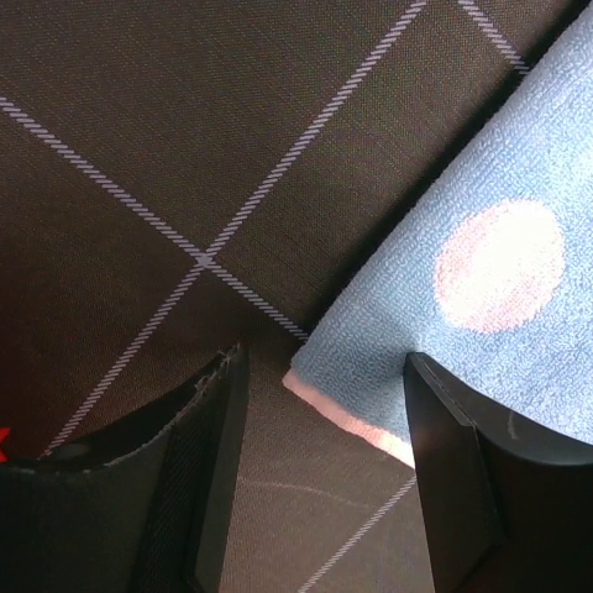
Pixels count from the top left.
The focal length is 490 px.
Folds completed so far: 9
### Is the arm lined up on the towel at column 583, row 222, give or take 2 inches? (yes/no)
No.

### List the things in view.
In view are a blue and pink cloth, a dark checked fabric surface, two black gripper fingers and a small piece of something red.

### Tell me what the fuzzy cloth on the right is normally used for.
A cloth like that is normally used for drying or wiping things.

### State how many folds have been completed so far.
So far, 9 folds have been completed.

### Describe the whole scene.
A light-blue terry cloth with a pale pink spot and a pink edge lies on a dark brown fabric surface crossed by pale lines. Two dark gripper fingers reach in from the bottom, close to the cloth's corner. A bit of something red shows at the left edge.

